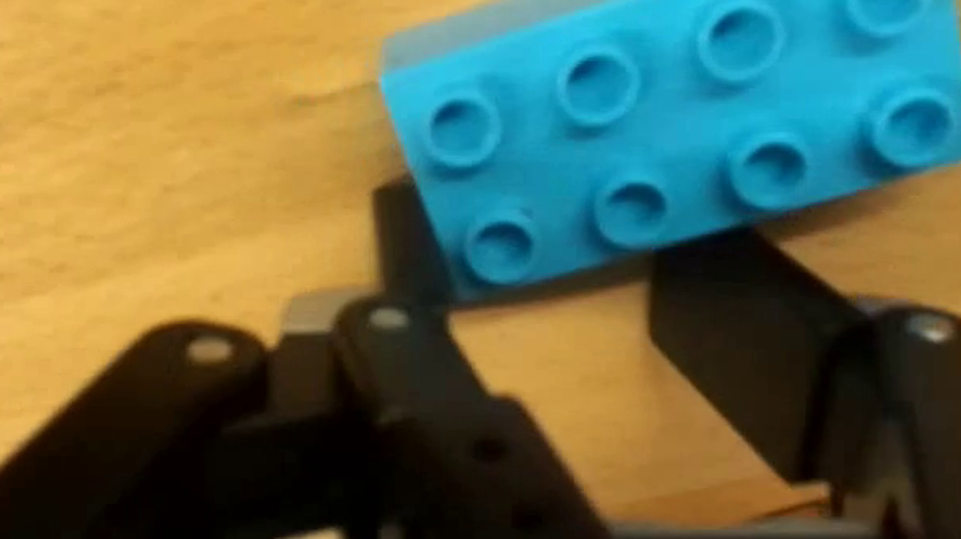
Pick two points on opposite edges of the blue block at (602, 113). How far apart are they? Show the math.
True size: about 6.4 cm
Endpoints: (412, 172), (955, 6)
Size in the image = sqrt((955 - 412)^2 + (172 - 6)^2) = 568 px
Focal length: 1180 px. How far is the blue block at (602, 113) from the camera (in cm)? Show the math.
Distance from the camera = focal length * true size / size in the image = 1180 * 6.4 / 568 = 13.3 cm
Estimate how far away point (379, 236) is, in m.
0.153
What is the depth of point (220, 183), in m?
0.166
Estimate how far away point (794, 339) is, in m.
0.129
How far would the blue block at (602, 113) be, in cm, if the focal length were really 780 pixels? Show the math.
Distance from the camera = focal length * true size / size in the image = 780 * 6.4 / 568 = 8.8 cm
